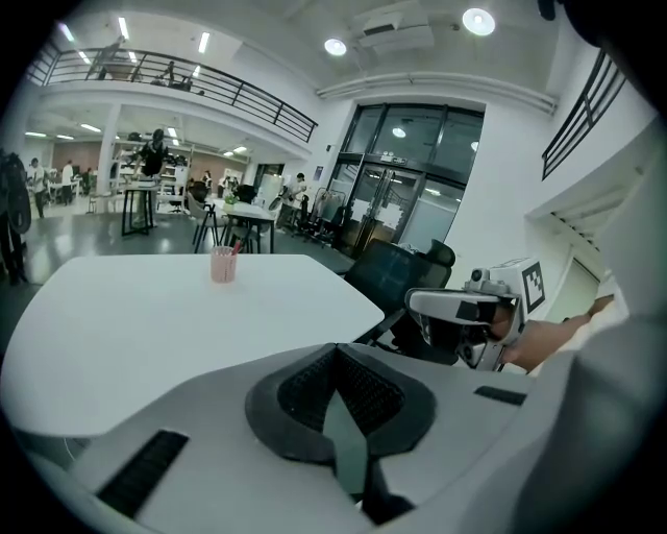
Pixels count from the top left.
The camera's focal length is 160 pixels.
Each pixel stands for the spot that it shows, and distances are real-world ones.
[INFO] distance between the point at (x=208, y=280) and the point at (x=341, y=188): 443 cm
[INFO] point-to-point distance the point at (x=399, y=285)–the point at (x=241, y=308): 93 cm
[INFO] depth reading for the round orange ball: can't see any round orange ball
